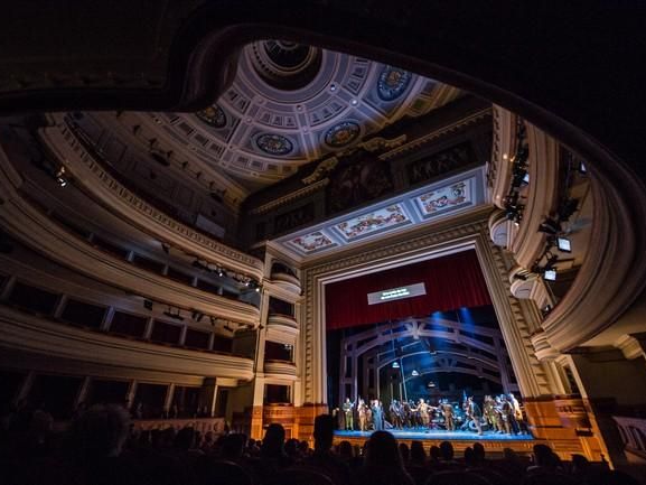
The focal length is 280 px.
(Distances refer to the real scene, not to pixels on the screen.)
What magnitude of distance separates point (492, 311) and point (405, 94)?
10.6m

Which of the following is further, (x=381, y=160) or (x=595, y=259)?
(x=381, y=160)

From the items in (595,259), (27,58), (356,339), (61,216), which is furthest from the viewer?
(356,339)

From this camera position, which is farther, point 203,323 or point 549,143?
point 203,323

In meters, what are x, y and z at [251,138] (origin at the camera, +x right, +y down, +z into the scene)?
(-3.43, -4.96, 13.40)

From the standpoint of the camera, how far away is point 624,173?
2136mm

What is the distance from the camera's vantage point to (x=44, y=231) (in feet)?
21.7

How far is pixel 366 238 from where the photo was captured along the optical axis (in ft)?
44.1

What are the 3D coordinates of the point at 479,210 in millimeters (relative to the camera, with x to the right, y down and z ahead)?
(6265, -1300, 11361)

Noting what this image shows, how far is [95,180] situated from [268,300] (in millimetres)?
7851

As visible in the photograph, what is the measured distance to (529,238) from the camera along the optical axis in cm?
586

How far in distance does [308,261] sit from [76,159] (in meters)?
10.3

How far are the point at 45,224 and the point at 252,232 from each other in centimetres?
877

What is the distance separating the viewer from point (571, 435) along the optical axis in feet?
24.2

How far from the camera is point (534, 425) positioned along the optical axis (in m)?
8.01

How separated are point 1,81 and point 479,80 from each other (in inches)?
138

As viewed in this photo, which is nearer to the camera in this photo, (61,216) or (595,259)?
(595,259)

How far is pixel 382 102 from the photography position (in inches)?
470

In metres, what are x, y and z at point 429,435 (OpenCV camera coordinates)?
(3.70, 6.70, 9.86)

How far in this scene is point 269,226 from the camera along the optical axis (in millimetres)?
14349

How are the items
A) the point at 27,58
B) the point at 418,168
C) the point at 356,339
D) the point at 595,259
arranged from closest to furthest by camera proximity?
the point at 27,58
the point at 595,259
the point at 418,168
the point at 356,339

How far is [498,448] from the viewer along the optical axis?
8.13 metres

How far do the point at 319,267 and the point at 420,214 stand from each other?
573 cm
